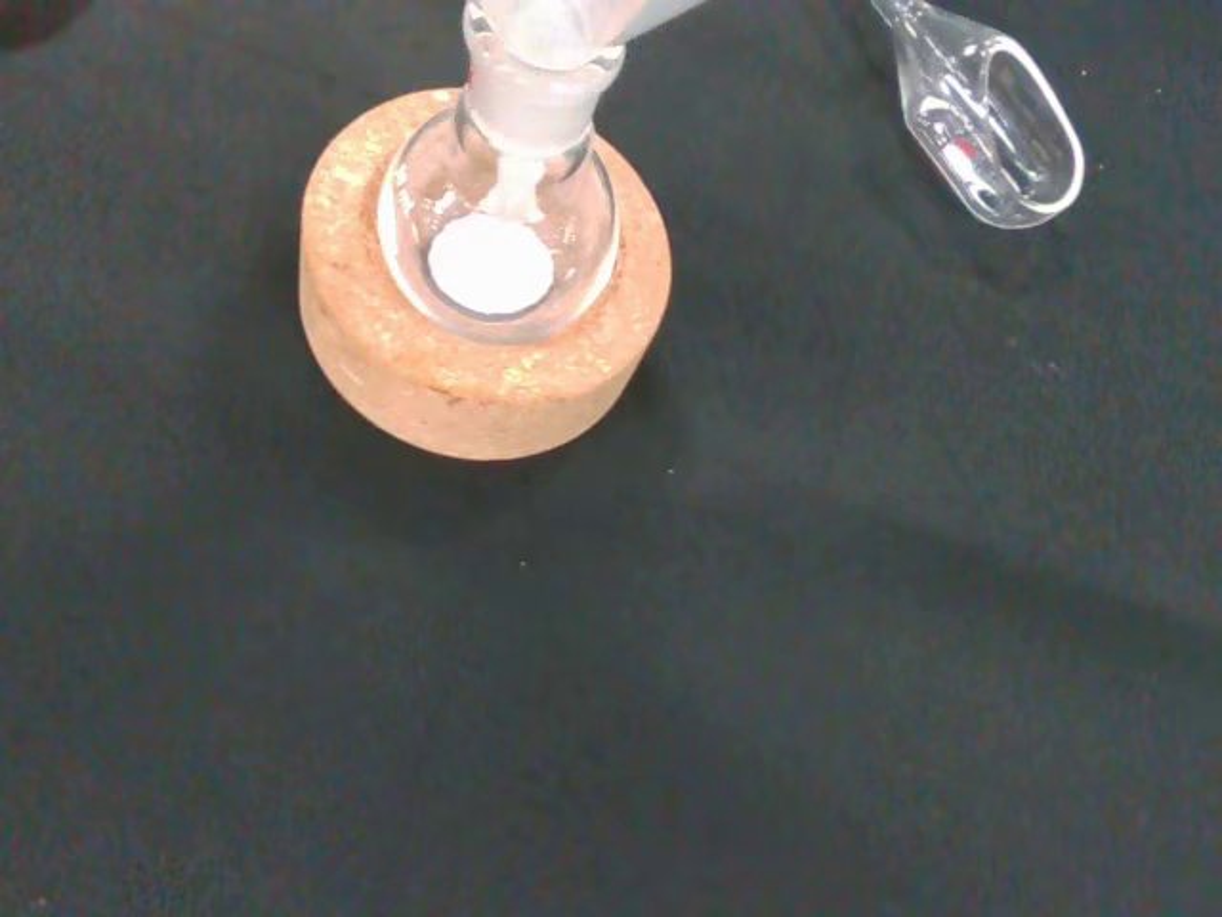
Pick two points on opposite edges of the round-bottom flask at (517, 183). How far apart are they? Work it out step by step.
Physical span: about 4.5 cm
Edge pixels: (405, 146), (617, 217)
Span in the image = sqrt((617 - 405)^2 + (217 - 146)^2) = 224 px
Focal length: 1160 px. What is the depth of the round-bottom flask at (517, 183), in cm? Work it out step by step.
Distance = focal length * physical span / span in the image = 1160 * 4.5 / 224 = 23.3 cm
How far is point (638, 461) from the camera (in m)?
0.269
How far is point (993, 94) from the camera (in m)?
0.327
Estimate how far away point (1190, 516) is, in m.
0.308
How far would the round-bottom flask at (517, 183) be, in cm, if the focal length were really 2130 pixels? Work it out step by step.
Distance = focal length * physical span / span in the image = 2130 * 4.5 / 224 = 42.8 cm
